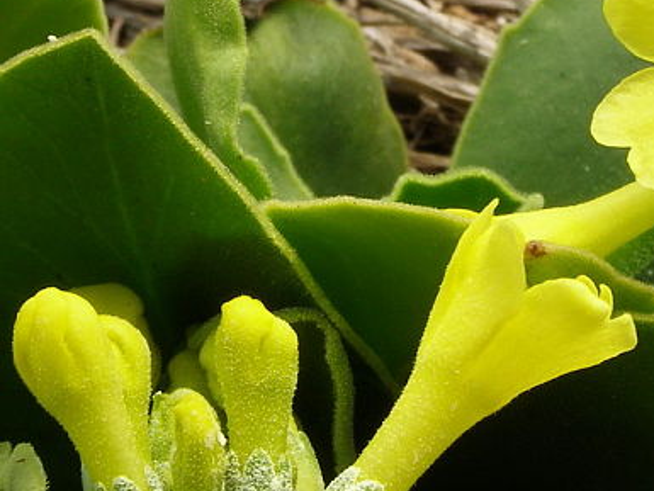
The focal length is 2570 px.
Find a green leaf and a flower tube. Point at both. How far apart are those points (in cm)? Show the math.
Green leaf: pixel (591, 170), depth ≈ 18.0 cm
Flower tube: pixel (488, 349), depth ≈ 13.9 cm
Difference in the image plane ≈ 1.0 cm
Depth difference = 18.0 − 13.9 = 4.1 cm
Straight-line distance = √(difference in the image plane² + depth difference²) = √(1.0² + 4.1²) = 4.2 cm
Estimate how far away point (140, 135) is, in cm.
15.0
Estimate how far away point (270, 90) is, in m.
0.187
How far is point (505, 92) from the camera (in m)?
0.183
